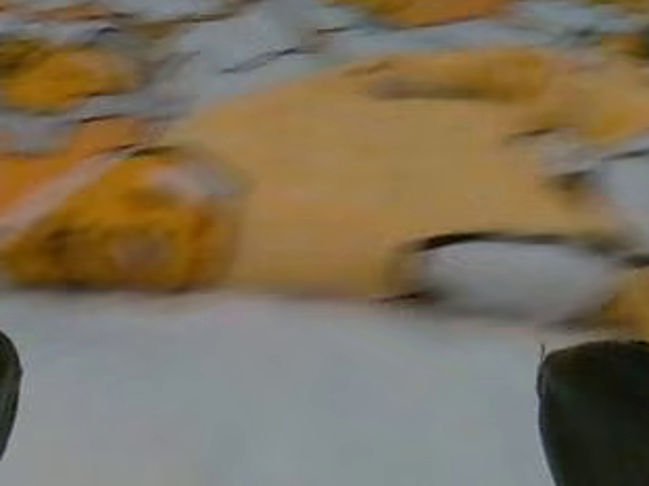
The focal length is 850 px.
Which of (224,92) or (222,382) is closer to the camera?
(222,382)

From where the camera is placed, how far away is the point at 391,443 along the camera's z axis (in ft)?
1.03

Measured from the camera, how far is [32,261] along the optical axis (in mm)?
355

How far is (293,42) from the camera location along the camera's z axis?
0.64 metres

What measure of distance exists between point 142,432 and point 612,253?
0.22 meters

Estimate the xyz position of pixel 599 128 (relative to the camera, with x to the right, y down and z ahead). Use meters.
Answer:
(0.143, -0.059, 0.477)

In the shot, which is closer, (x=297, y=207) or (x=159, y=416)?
(x=159, y=416)

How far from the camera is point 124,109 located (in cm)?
49.1

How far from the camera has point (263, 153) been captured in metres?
0.41

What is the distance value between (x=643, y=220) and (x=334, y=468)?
200 mm

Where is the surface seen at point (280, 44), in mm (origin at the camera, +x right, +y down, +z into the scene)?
(-33, -142, 626)

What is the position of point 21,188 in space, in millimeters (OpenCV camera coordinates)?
(-140, -25, 383)

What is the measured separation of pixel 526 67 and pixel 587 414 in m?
0.43

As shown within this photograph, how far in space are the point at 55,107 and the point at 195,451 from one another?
0.854 feet

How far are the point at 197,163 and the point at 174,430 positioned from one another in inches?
5.61

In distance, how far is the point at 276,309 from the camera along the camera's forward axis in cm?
36.5

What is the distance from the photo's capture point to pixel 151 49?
0.59 m

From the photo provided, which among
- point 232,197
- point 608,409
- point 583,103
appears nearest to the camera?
point 608,409

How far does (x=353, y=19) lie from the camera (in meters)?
0.72

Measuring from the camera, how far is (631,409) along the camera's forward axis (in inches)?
3.44

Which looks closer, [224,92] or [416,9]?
[224,92]

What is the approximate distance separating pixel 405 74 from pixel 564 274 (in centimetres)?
17.6

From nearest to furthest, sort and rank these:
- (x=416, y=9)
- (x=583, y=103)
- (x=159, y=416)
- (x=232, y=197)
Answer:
(x=159, y=416) → (x=232, y=197) → (x=583, y=103) → (x=416, y=9)
